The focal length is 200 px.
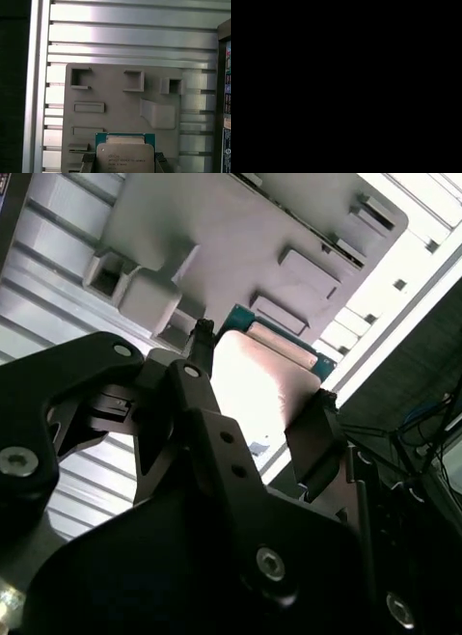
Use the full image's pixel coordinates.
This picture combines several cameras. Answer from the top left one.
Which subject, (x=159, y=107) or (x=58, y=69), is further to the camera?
(x=58, y=69)

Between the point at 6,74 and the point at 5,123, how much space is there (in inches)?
11.90

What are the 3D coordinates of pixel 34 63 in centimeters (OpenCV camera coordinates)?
(-15.4, -4.3, 37.9)

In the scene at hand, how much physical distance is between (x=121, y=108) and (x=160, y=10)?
0.20 m

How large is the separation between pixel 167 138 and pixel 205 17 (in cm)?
24.5

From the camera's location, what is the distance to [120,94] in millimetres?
379

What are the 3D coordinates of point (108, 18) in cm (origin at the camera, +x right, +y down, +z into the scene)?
(-1.4, -13.1, 38.6)

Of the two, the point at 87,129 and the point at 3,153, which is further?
the point at 3,153

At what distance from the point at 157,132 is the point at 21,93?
1.06 m

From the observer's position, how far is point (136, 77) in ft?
1.25

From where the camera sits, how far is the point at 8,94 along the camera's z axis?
1210 mm

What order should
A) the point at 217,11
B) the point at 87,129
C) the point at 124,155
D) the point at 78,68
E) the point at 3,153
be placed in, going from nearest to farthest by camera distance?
the point at 124,155, the point at 78,68, the point at 87,129, the point at 217,11, the point at 3,153

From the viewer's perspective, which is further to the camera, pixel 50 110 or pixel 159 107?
pixel 50 110

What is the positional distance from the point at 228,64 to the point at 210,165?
0.644 feet

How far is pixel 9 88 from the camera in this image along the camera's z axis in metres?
1.21

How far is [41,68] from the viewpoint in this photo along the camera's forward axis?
1.249 feet

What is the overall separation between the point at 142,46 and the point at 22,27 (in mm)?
1070

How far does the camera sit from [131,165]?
0.15 meters

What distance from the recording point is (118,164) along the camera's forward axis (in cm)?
14.8

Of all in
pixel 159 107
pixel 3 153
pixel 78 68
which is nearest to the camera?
pixel 159 107

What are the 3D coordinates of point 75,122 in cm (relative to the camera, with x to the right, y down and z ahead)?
(-7.4, 6.7, 37.5)

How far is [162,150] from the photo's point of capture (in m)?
0.38

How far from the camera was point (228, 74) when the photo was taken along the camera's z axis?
36.5 cm
